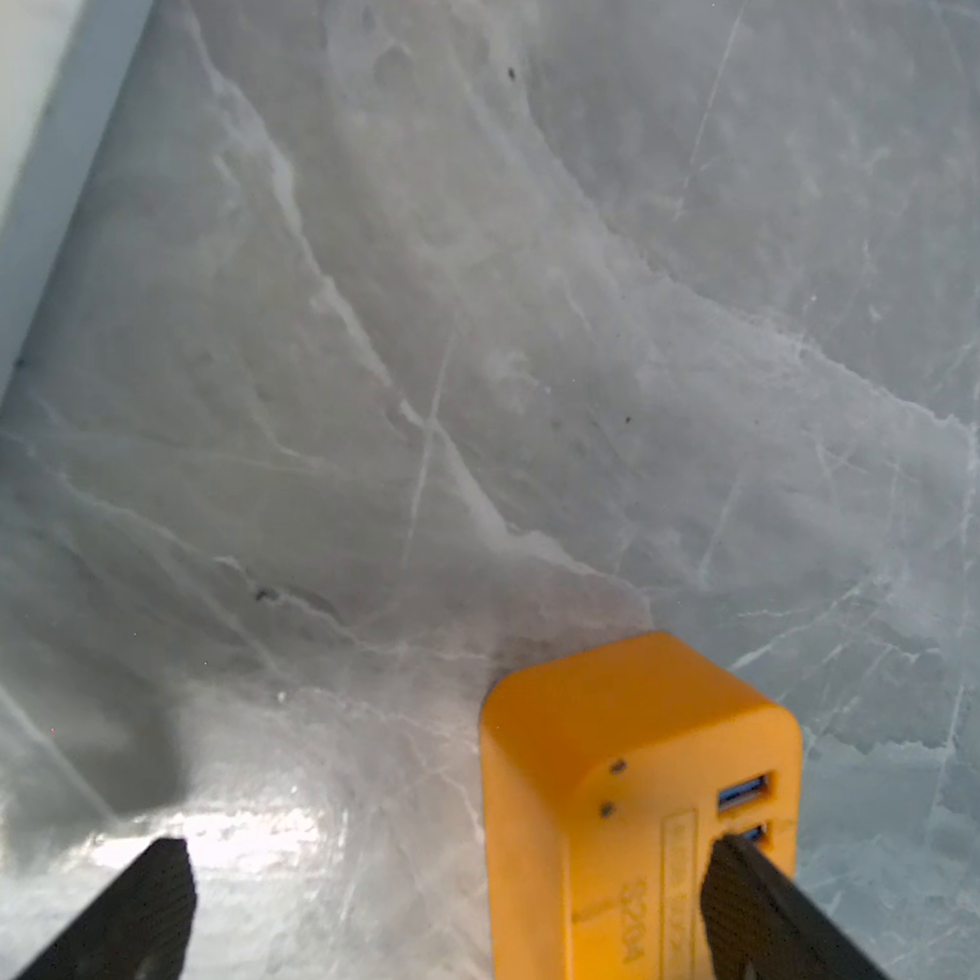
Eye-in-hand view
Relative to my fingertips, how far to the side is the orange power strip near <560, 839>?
Estimate: 1.6 centimetres to the right.
